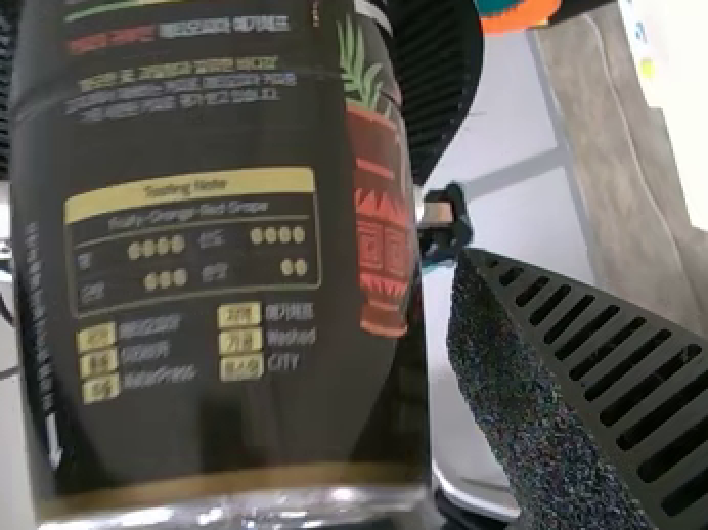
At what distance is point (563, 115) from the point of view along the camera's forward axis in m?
2.695

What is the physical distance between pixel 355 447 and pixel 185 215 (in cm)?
3.7

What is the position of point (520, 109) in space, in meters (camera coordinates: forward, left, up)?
(2.716, -0.532, 0.505)

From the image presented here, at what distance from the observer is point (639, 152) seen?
2281 mm

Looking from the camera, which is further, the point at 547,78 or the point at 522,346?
the point at 547,78

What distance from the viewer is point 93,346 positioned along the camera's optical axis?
0.332 feet

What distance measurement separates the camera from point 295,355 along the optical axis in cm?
10.4

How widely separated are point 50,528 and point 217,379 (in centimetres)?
3.1

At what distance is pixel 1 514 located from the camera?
2.648 m

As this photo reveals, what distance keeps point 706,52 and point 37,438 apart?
0.473 m

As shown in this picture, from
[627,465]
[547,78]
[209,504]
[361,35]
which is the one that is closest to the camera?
[627,465]

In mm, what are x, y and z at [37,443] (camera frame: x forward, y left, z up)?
(104, 43, -24)

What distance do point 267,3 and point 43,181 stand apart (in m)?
0.041

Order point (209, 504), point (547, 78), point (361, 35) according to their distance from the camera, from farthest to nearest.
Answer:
1. point (547, 78)
2. point (361, 35)
3. point (209, 504)

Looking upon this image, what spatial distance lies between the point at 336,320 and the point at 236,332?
14 mm

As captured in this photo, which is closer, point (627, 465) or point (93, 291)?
point (627, 465)

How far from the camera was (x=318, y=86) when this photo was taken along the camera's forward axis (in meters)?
0.114

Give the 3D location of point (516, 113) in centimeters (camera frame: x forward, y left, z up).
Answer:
(271.6, -51.9, 49.2)

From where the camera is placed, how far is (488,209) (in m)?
2.795

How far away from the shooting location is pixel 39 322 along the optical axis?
105mm

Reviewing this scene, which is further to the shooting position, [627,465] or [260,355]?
[260,355]

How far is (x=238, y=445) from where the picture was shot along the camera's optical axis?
0.324 ft

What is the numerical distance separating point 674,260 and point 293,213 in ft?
7.896
